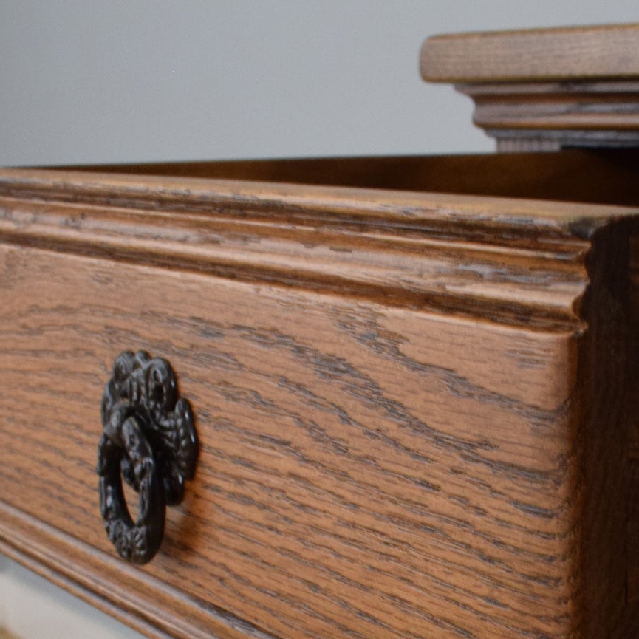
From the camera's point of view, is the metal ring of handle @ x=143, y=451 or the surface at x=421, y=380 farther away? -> the metal ring of handle @ x=143, y=451
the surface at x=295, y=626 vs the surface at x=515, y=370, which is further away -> the surface at x=295, y=626
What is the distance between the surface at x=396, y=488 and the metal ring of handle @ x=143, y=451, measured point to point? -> 13 cm
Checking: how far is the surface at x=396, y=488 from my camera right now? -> 54 cm
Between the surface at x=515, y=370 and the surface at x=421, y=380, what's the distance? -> 3 cm
